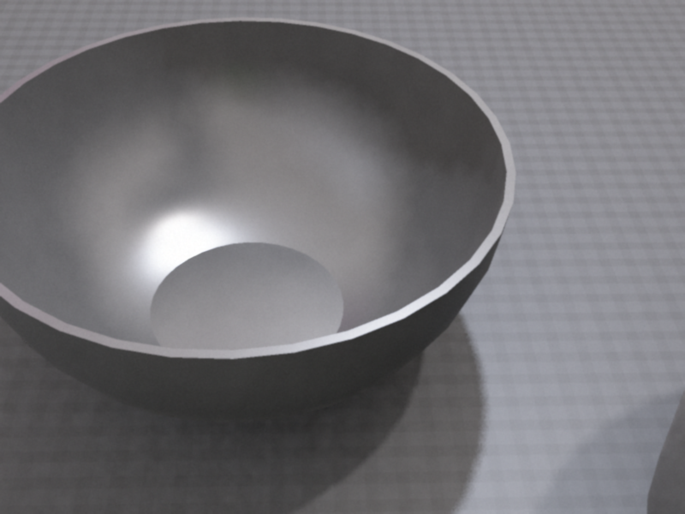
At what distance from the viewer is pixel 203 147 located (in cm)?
39.5

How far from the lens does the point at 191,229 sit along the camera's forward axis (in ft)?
1.275

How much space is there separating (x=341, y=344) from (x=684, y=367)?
0.537ft

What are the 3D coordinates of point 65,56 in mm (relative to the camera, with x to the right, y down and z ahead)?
(-106, -77, 353)

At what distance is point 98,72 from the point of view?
36.5cm

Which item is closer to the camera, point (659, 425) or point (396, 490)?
point (396, 490)

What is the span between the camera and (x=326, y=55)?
38.1 cm

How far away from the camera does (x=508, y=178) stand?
30.3 cm

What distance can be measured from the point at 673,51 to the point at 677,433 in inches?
12.44

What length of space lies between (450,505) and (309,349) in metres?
0.091

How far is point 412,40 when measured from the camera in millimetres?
527

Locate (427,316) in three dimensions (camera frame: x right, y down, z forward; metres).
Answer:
(0.024, 0.017, 0.264)

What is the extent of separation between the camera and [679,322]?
0.365m

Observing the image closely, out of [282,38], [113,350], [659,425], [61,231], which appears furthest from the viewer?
[282,38]

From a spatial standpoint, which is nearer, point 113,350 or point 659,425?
point 113,350

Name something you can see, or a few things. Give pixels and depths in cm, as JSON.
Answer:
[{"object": "bowl", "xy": [243, 213], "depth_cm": 39.6}]

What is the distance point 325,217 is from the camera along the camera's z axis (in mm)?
391

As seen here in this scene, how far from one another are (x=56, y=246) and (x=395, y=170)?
13.7 centimetres
